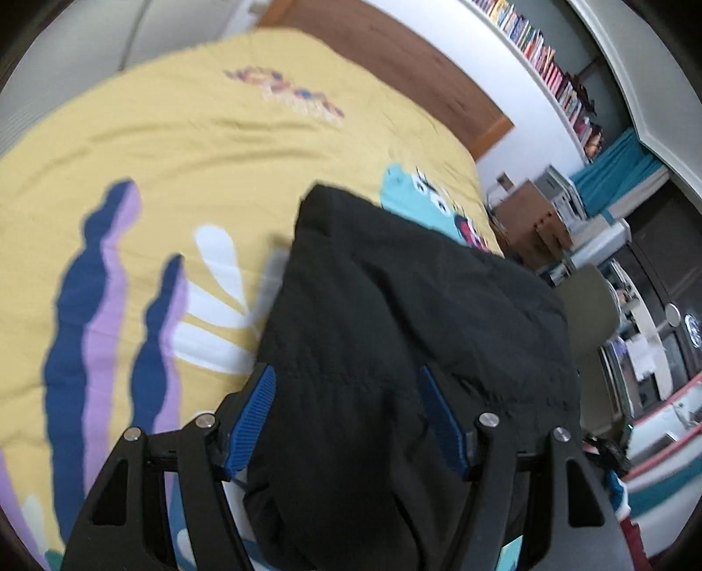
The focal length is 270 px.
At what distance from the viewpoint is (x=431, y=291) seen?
0.173 m

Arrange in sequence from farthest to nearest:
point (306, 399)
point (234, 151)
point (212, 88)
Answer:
point (212, 88) > point (234, 151) > point (306, 399)

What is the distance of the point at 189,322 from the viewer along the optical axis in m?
0.181

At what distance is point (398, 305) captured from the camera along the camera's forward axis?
162 mm

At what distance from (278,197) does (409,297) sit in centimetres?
22.8

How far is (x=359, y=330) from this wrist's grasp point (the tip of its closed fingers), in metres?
0.022

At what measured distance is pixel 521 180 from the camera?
1.576 m

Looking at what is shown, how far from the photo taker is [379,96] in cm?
94.8

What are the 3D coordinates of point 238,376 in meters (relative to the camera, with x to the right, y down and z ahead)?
(-0.082, 0.060, 0.186)

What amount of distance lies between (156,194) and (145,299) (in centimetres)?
12.3

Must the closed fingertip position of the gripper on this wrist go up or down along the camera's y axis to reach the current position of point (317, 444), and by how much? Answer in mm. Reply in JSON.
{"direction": "down", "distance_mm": 34}

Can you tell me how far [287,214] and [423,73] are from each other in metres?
1.412

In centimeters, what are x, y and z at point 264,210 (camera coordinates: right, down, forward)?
(-9.4, -9.8, 28.9)

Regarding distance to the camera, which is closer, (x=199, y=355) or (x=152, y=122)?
(x=199, y=355)

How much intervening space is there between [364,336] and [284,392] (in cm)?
5.1

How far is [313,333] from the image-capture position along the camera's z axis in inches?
5.66

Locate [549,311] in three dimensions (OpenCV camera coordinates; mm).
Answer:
(234, 17, 247)

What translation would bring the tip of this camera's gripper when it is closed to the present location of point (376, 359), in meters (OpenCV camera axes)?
(0.015, -0.002, 0.005)

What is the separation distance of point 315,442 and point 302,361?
0.042 meters

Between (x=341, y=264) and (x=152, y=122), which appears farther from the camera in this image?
(x=152, y=122)

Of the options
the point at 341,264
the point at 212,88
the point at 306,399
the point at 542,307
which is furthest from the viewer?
the point at 212,88

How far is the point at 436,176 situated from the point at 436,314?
88.1 centimetres

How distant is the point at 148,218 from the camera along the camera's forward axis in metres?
0.196

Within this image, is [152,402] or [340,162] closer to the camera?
[152,402]

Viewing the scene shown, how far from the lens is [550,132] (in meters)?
1.217

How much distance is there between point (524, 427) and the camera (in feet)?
0.461

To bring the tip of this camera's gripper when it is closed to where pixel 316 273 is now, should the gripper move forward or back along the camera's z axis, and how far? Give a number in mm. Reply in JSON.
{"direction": "forward", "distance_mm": 38}
